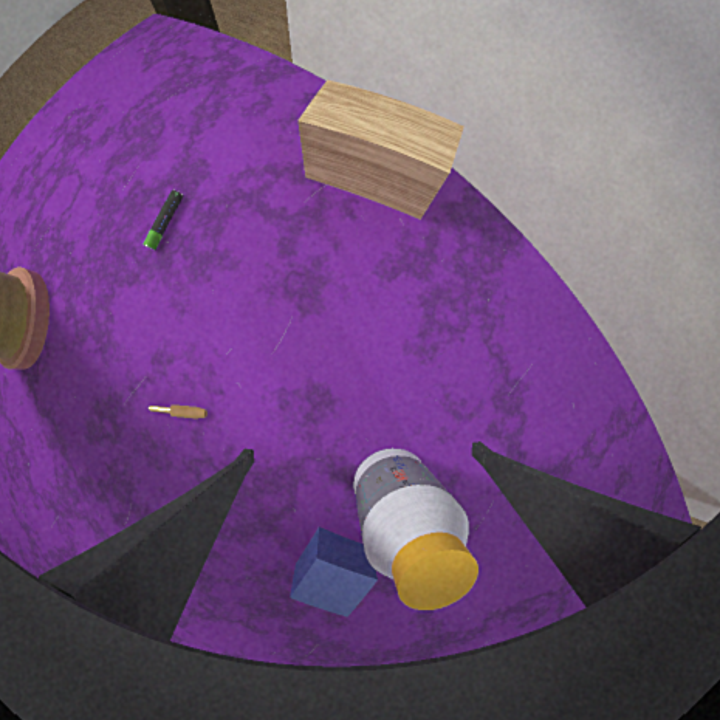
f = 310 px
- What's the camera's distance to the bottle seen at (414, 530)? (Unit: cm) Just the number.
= 10.7
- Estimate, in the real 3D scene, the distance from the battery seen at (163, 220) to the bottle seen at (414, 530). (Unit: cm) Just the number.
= 22.8
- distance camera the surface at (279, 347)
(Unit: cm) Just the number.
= 18.5
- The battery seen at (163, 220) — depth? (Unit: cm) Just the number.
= 16.8
